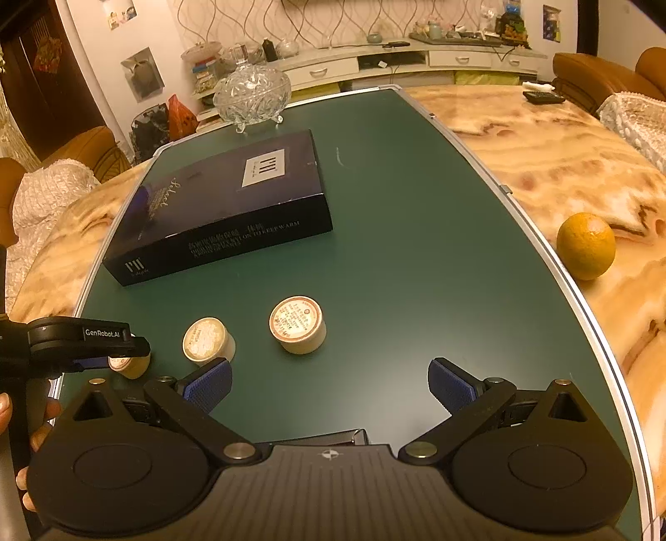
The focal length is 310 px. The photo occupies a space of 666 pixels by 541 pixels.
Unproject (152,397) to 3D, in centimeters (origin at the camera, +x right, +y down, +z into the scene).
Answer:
(-5.0, 3.1, 7.2)

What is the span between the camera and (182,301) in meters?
0.296

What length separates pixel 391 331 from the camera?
0.237 m

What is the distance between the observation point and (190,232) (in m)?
0.290

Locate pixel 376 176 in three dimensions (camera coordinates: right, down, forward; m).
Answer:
(0.057, -0.136, 0.365)

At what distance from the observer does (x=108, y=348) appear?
0.548 ft

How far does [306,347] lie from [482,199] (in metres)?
0.248

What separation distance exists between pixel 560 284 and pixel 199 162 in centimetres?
45.6

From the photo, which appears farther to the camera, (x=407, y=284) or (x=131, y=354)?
(x=407, y=284)

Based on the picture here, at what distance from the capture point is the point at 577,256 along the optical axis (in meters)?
0.214

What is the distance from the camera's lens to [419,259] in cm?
27.5

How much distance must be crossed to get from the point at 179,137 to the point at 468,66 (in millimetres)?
1888

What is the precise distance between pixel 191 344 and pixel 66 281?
1.280 feet

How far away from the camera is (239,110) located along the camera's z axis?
1.567ft

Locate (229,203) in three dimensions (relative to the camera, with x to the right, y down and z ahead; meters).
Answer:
(-0.103, -0.085, 0.299)

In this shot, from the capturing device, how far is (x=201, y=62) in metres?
1.410

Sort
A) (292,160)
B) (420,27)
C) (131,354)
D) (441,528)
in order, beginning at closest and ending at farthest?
(441,528) < (131,354) < (292,160) < (420,27)

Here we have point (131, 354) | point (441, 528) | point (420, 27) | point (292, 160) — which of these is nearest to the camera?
point (441, 528)

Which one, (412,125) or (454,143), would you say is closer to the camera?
(454,143)

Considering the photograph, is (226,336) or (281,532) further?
(226,336)

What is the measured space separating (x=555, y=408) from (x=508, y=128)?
54.4cm

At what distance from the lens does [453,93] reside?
0.563m

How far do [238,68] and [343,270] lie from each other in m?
0.472
